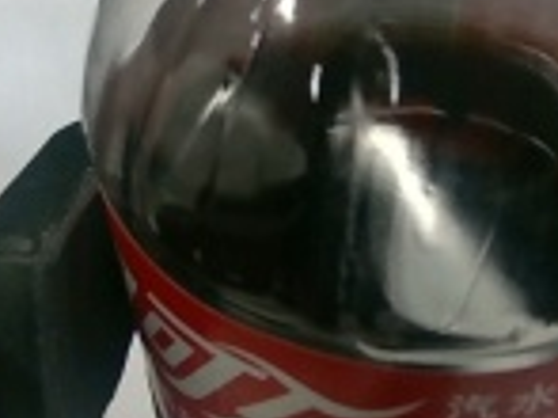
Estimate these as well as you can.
The distance from the camera to the small cola bottle at pixel (434, 157) is 62 millimeters.
The actual distance between the small cola bottle at pixel (434, 157) and point (43, 324) is close to 36 millimeters.
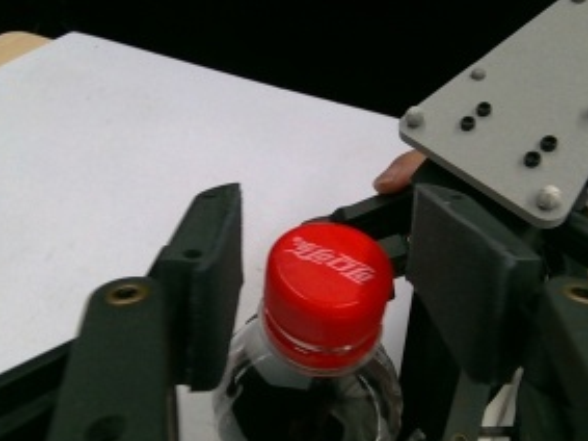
The distance from the camera to point (505, 242) is 83 millimeters.
The actual distance between point (308, 206) and the cap at pixel (327, 286) is close to 321 millimeters.
